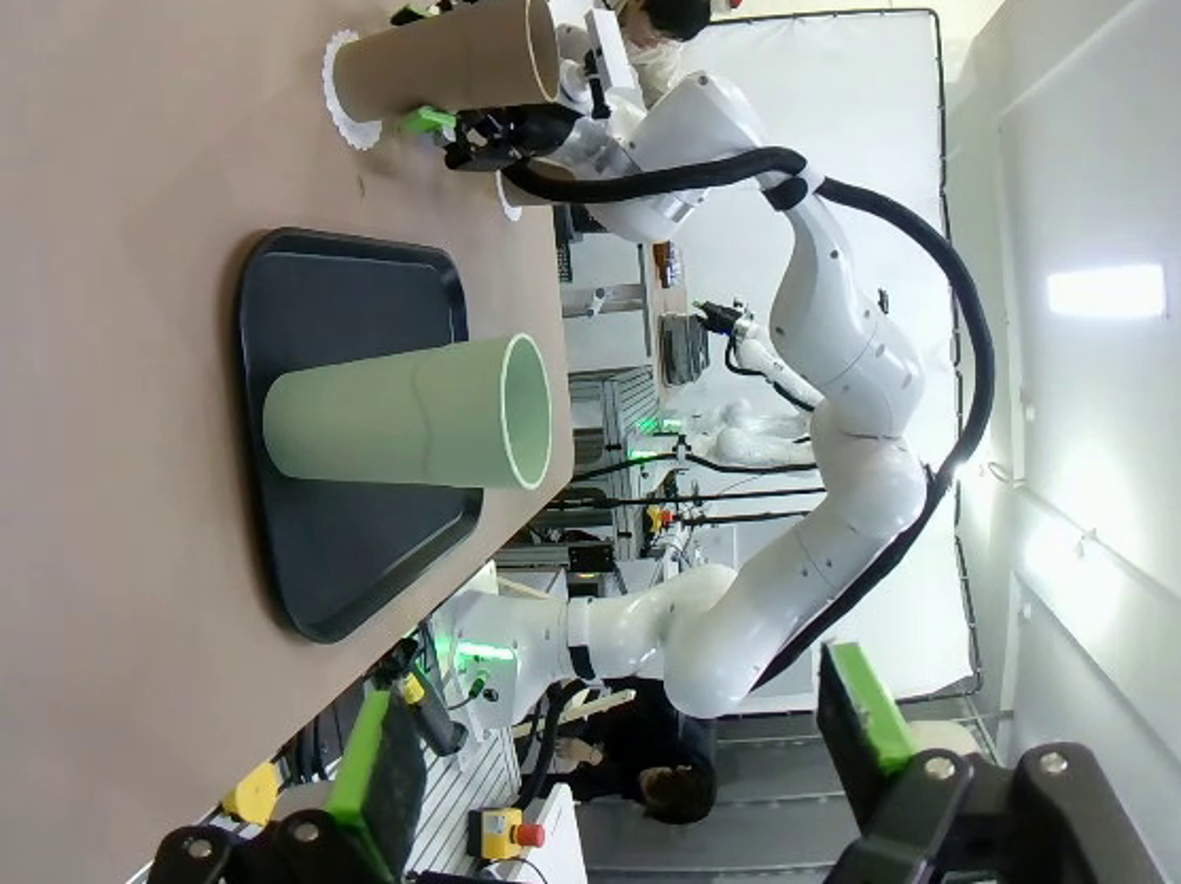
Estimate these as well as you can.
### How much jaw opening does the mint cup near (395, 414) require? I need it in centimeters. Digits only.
7.3

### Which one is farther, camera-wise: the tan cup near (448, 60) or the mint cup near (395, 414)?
tan cup

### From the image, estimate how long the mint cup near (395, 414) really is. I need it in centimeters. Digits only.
17.7

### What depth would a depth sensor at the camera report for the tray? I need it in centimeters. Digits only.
54.3

